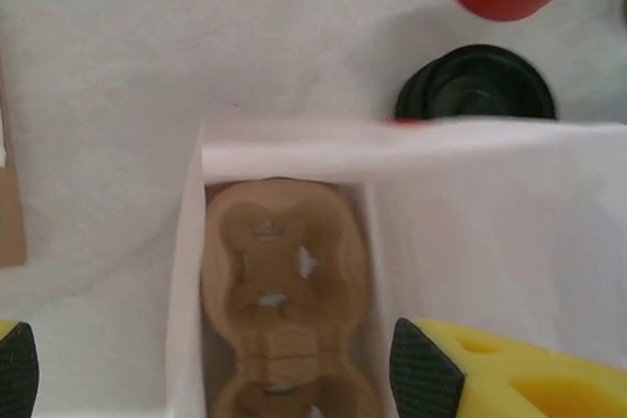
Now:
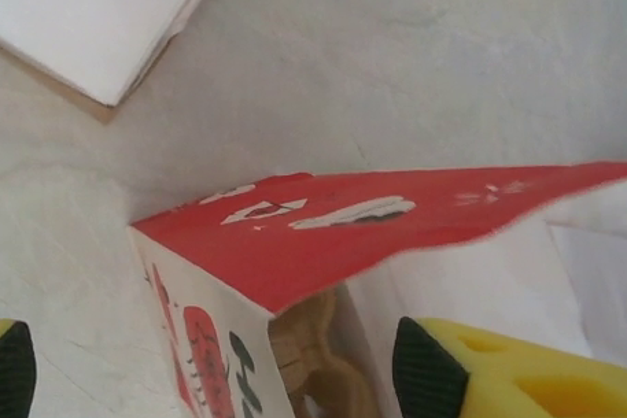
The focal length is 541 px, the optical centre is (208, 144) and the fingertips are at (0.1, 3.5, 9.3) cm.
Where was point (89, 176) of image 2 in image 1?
[46, 309]
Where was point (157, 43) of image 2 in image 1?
out of view
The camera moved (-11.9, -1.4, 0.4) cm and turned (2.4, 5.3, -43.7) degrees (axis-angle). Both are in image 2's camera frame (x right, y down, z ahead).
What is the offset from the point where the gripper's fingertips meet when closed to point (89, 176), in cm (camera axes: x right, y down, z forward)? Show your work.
Same point in image 1: (46, 309)
Lens distortion: small
With the camera's turn undone = (46, 309) rotated by (-2.4, -5.3, 43.7) degrees = (-90, 154)
Disparity in x = -90 - 89 = -179 px
Pixels from centre = -90 - 208 = -298 px
Depth = (focal length * move right - pixels from centre * move ahead) / disparity = (541 * (-11.9) - (-298) * 0.4) / (-179) = (-6437.9 - (-119.2)) / (-179) = -6318.7 / (-179) = 35.3 cm
Right of the camera = (x - centre x) * depth / focal length = (89 - 208) * 35.3 / 541 = -7.8 cm
Down from the camera = (y - centre y) * depth / focal length = (176 - 144) * 35.3 / 541 = 2.1 cm
From the fingertips = (right, down, depth) - fingertips = (-7.8, 2.1, 35.3) - (0.1, 3.5, 9.3) = (-7.9, -1.4, 26.0) cm
If I closed now, would that point be between the fingertips? no
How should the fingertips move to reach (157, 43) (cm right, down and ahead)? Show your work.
Same point in image 1: out of view, so can't triangulate
Estimated depth: about 31.3 cm
Right of the camera = (x - centre x) * depth / focal length = (157 - 208) * 31.3 / 541 = -3.0 cm
Down from the camera = (y - centre y) * depth / focal length = (43 - 144) * 31.3 / 541 = -5.8 cm
From the fingertips = (right, down, depth) - fingertips = (-3.0, -5.8, 31.3) - (0.1, 3.5, 9.3) = (-3.1, -9.3, 22.0) cm
If I closed now, would that point be between the fingertips? no
